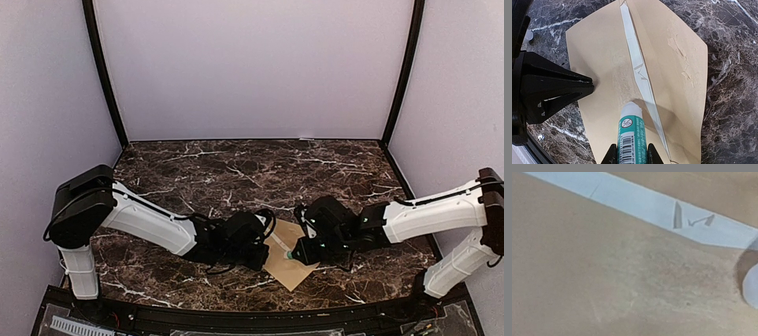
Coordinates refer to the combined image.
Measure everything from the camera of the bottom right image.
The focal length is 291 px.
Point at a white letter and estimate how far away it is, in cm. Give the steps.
Location: (617, 194)
Opposite edges: (633, 216), (643, 187)
Apparent size = sqrt((643 - 633)**2 + (216 - 187)**2) = 31 px
Real size ~ 1.2 cm
Depth = focal length * real size / apparent size = 291 * 1.2 / 31 = 11.3 cm
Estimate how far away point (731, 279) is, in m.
0.112
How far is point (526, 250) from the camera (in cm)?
9.4
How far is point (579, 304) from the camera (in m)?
0.094
